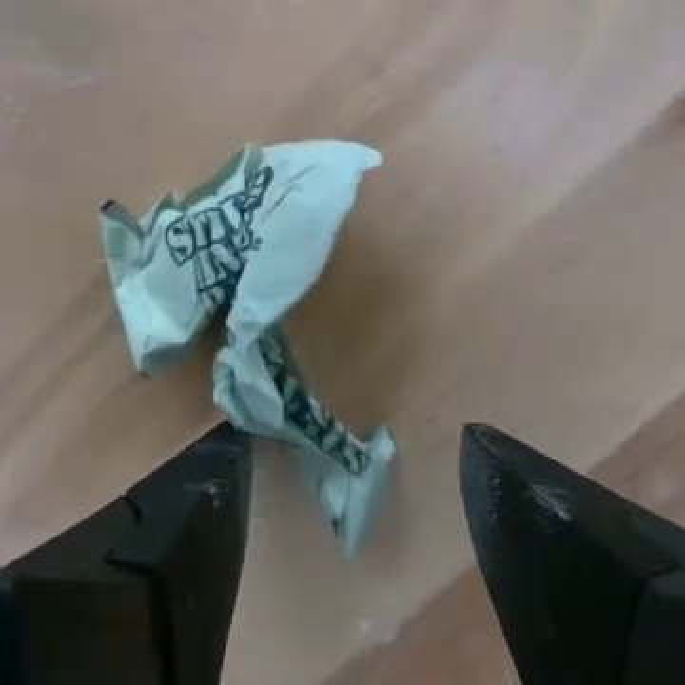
How do I get my jaws over to the pale green wrapped candy @ (x=248, y=257)? Need all three directions. (in cm) Answer in a sentence. Shift 1.9 cm left, 3.7 cm up and 0.8 cm back.
